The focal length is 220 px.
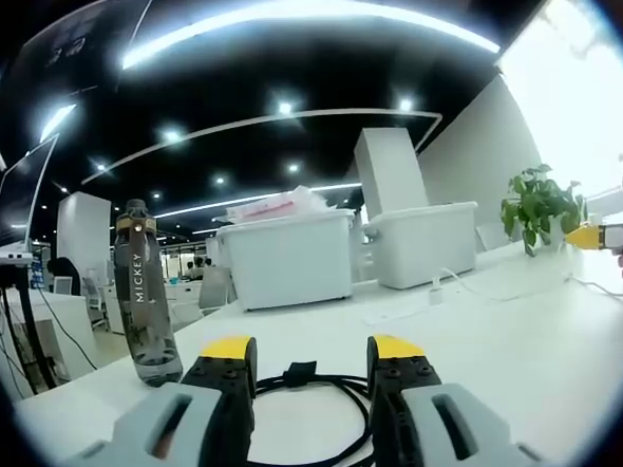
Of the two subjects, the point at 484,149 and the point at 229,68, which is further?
the point at 484,149

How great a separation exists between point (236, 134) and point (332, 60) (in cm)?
186.1

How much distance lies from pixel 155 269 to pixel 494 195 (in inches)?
130.42

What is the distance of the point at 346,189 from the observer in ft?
17.763

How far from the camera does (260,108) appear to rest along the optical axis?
261.6cm

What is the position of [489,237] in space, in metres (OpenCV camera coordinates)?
(1.188, 0.031, 1.140)

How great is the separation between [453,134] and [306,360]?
152.77 inches

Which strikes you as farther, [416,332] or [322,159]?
[322,159]

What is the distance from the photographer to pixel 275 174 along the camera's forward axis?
4572 millimetres

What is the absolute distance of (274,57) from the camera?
1.824m

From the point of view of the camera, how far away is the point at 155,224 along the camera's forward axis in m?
0.250

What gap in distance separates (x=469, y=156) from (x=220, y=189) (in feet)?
16.183

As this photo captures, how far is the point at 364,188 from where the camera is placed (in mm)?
3410

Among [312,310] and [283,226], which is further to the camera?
[283,226]

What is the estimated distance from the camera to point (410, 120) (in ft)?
10.116

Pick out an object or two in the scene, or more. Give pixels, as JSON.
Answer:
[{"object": "black data cable", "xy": [310, 416]}, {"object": "white desktop", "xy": [495, 332]}]

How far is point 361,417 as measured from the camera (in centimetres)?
13.8

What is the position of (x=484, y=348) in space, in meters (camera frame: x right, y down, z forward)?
(0.204, 0.138, 0.178)
